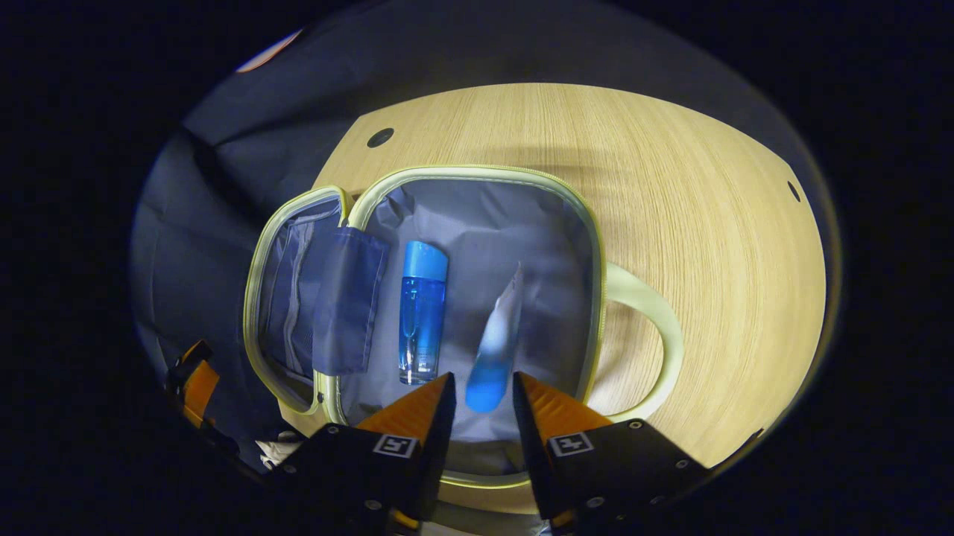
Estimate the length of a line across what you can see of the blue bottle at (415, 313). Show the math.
Actual span ~ 3.9 cm
Edge pixels: (399, 312), (442, 315)
Apparent span = sqrt((442 - 399)**2 + (315 - 312)**2) = 43 px
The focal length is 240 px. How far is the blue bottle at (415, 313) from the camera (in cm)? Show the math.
Distance = focal length * actual span / apparent span = 240 * 3.9 / 43 = 21.8 cm
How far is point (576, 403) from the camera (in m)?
0.10
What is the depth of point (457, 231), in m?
0.24
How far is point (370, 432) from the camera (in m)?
0.07
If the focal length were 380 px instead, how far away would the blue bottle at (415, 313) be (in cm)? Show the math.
Distance = focal length * actual span / apparent span = 380 * 3.9 / 43 = 34.5 cm
